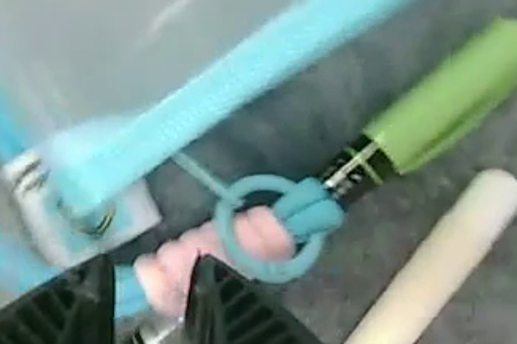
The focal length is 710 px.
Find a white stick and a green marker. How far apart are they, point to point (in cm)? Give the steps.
White stick: at (460, 240), depth ≈ 16.5 cm
Green marker: at (443, 108), depth ≈ 15.7 cm
Offset across the image ≈ 3.1 cm
Depth offset = 16.5 - 15.7 = 0.8 cm
Straight-line distance = √(offset across the image² + depth offset²) = √(3.1² + 0.8²) = 3.2 cm
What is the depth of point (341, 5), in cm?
14.9
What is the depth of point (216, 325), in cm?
11.4
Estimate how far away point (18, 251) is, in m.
0.172
